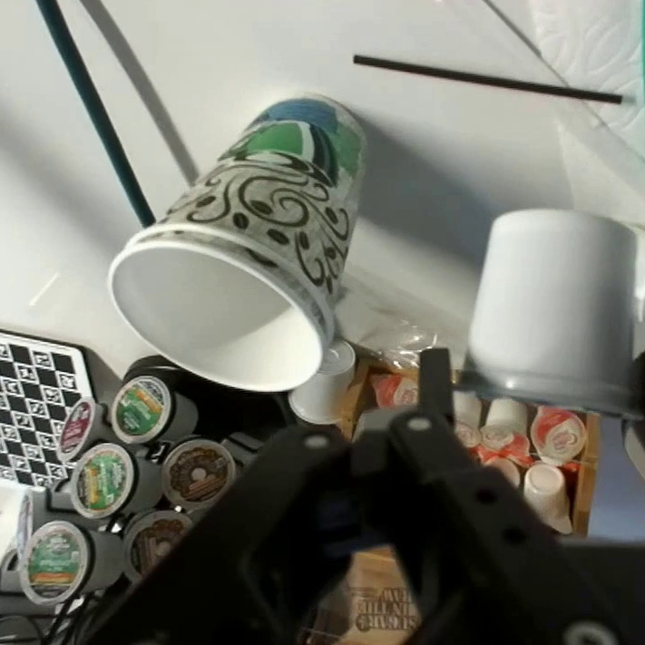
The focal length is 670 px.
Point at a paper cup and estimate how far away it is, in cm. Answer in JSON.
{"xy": [272, 201], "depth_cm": 26.0}
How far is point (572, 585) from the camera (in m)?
0.08
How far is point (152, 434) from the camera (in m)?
0.49
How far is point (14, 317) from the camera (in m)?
0.55
